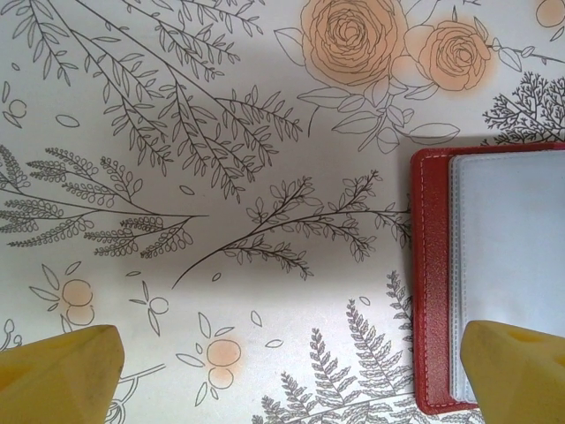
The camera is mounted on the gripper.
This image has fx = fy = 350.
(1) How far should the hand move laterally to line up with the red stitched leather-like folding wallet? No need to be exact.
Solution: right by 51 mm
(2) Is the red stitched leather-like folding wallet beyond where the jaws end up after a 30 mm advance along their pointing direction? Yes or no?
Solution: yes
